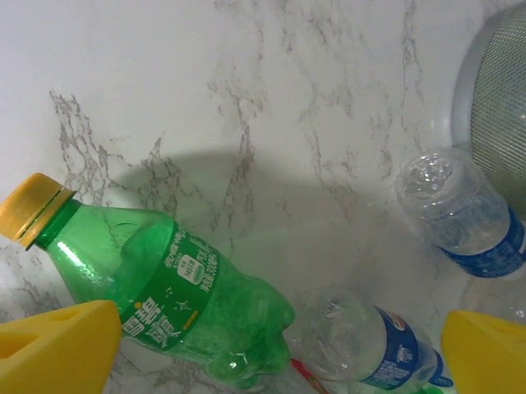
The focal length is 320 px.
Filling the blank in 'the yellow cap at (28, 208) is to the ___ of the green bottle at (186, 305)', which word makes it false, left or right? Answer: Right.
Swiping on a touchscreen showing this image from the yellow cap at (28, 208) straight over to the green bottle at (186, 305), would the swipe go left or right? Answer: Right.
